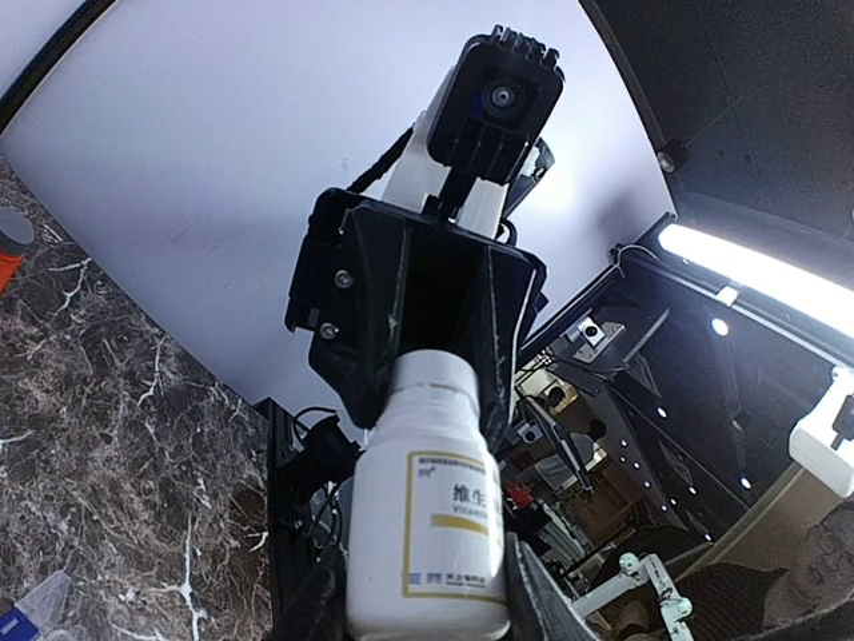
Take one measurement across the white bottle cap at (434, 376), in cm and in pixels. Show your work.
Actual span ≈ 2.1 cm
Opposite edges: (396, 367), (476, 386)
Apparent span = √((476 − 396)² + (386 − 367)²) = 82 px
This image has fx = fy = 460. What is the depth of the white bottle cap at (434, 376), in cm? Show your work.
Depth = focal length × actual span / apparent span = 460 × 2.1 / 82 = 11.8 cm
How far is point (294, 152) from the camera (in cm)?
68.7
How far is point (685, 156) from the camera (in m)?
2.345
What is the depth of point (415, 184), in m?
0.180
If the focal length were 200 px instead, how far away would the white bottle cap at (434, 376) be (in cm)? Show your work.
Depth = focal length × actual span / apparent span = 200 × 2.1 / 82 = 5.1 cm
